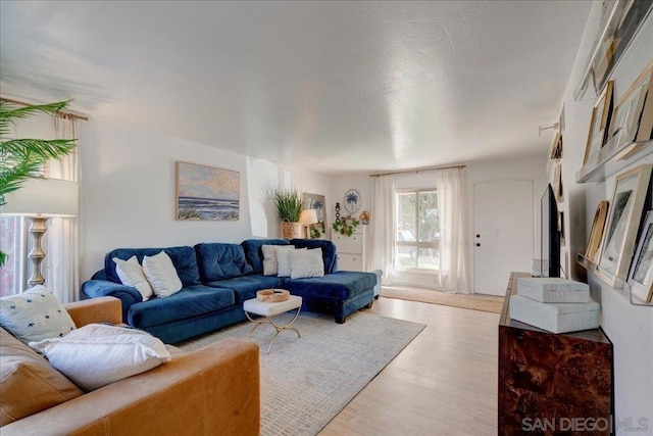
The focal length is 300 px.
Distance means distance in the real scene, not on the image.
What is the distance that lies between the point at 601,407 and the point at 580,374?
0.12 m

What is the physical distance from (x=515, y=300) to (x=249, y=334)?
2.55m

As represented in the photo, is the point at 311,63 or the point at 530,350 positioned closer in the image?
the point at 530,350

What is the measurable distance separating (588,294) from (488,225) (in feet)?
13.5

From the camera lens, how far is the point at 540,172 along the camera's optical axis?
15.3 ft

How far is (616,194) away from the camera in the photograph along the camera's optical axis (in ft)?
3.22

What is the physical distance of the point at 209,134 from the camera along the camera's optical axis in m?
3.57

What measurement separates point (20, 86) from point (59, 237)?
4.20 feet

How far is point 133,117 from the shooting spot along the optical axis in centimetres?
300

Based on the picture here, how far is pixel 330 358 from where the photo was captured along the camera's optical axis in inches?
103

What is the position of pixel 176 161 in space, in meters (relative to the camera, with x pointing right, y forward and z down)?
(-1.91, 3.76, -0.71)

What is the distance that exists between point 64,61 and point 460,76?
267cm

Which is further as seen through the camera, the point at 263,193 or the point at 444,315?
the point at 263,193

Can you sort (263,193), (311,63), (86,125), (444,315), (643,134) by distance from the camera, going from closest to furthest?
(643,134) < (311,63) < (86,125) < (444,315) < (263,193)

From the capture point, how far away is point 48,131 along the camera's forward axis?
8.82 feet

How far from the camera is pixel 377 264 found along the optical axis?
6098 millimetres

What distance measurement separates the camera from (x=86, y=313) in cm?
205

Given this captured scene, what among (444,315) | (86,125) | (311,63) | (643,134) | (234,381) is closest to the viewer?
(643,134)

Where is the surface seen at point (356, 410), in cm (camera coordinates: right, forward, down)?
(19, 189, 124)

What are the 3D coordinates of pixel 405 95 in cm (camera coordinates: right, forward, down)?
(65, 243, -100)

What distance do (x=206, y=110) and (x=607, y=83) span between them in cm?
282

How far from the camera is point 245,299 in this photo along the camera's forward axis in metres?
3.45

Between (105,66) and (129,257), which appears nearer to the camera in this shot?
(105,66)
